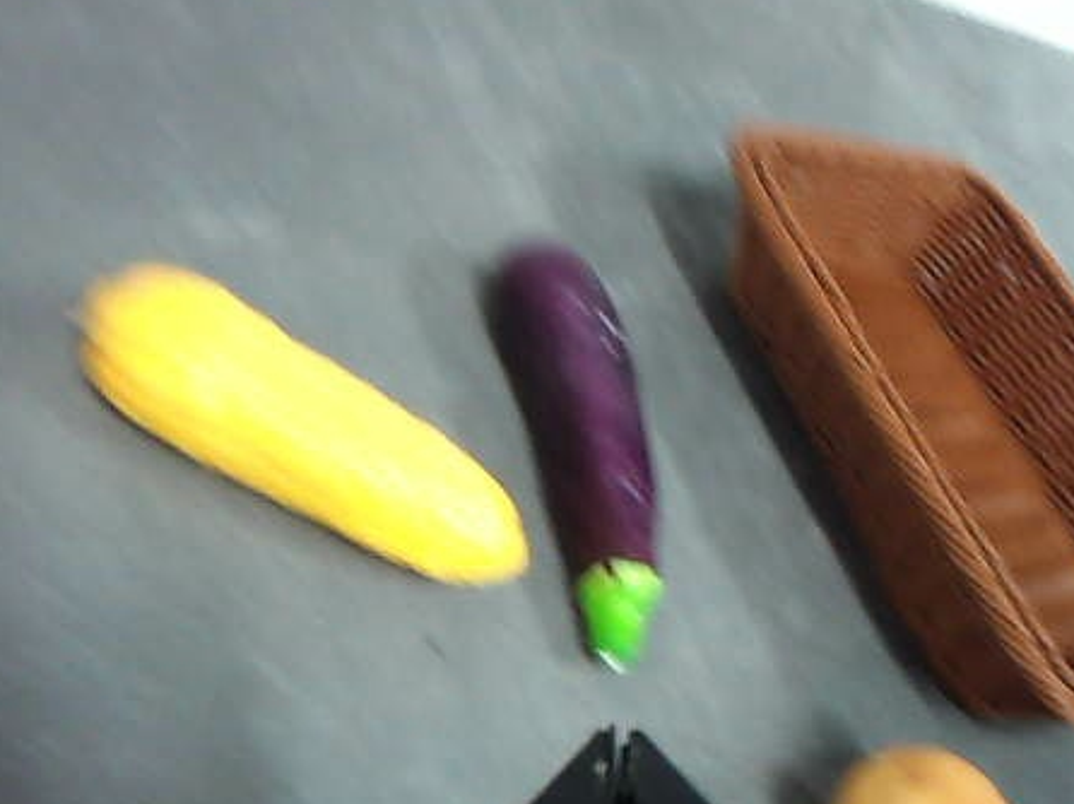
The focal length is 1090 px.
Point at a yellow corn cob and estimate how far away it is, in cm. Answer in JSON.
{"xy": [179, 352], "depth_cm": 28.8}
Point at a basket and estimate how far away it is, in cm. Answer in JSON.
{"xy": [1063, 559], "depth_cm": 49.4}
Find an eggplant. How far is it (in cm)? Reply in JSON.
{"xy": [559, 330], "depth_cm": 37.2}
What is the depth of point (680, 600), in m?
0.377
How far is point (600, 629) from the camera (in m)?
0.334
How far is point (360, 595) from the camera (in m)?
0.313
